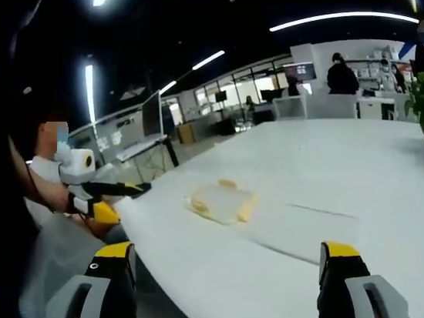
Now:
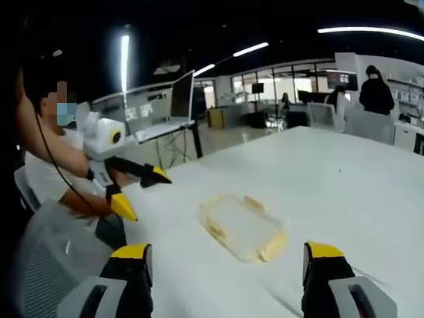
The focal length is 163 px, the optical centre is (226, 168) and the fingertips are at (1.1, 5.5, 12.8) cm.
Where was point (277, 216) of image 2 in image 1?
[250, 189]
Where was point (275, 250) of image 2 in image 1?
[251, 210]
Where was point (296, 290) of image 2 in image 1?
[276, 235]
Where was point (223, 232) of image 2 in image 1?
[206, 206]
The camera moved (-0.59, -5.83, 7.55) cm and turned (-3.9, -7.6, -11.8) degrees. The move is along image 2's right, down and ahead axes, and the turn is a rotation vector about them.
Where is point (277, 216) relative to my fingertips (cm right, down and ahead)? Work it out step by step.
Match in image 1: (250, 189)
Lens distortion: too large to triangulate
Depth ≈ 31.3 cm
Right of the camera ≈ 10.5 cm
Down from the camera ≈ 9.9 cm
Offset = (right, down, depth) - fingertips = (10.5, 9.9, 31.3) - (1.1, 5.5, 12.8) = (9.4, 4.4, 18.5) cm
If I closed now, would that point be between the fingertips? no
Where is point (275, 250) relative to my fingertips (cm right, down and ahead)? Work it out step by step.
Match in image 1: (251, 210)
Lens distortion: too large to triangulate
Depth ≈ 23.6 cm
Right of the camera ≈ 8.0 cm
Down from the camera ≈ 13.5 cm
Offset = (right, down, depth) - fingertips = (8.0, 13.5, 23.6) - (1.1, 5.5, 12.8) = (6.9, 8.0, 10.8) cm
If I closed now, would that point be between the fingertips? no
